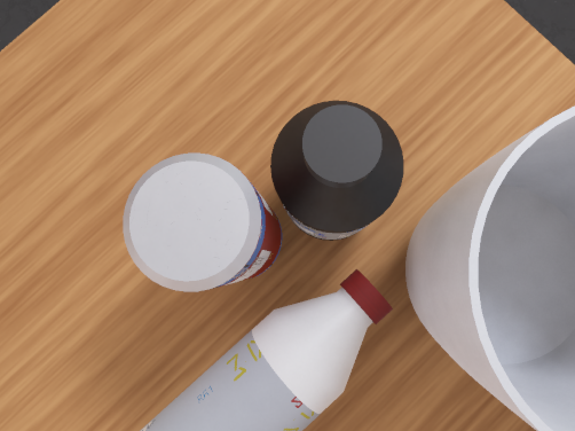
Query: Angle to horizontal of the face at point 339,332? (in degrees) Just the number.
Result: 27
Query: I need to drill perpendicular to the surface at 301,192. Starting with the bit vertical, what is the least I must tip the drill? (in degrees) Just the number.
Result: 57
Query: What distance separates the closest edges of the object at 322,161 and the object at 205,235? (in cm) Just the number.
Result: 0.7
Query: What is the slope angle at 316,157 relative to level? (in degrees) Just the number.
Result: 0
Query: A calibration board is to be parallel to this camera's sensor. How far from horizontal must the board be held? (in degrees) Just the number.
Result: 6
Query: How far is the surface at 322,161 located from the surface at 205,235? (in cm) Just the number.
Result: 5.1
